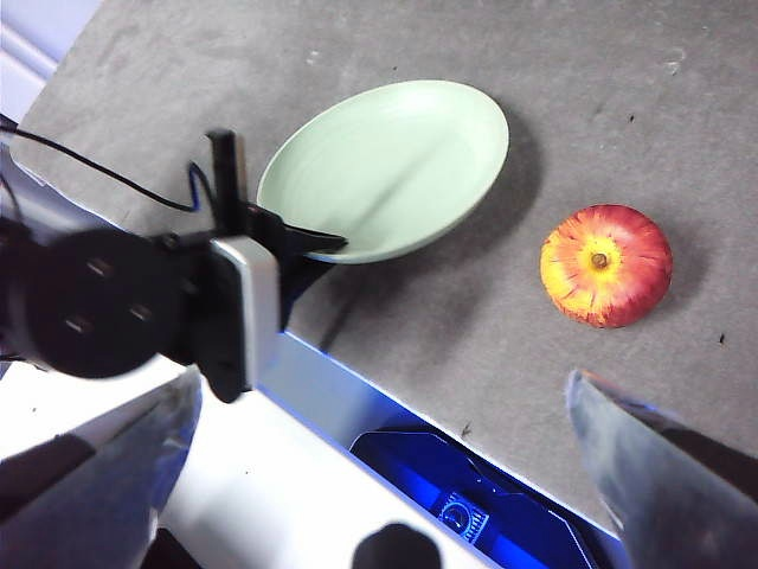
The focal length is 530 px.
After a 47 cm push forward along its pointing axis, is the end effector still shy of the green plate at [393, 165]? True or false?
False
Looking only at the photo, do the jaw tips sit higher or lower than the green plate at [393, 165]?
Lower
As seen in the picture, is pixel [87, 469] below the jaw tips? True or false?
True
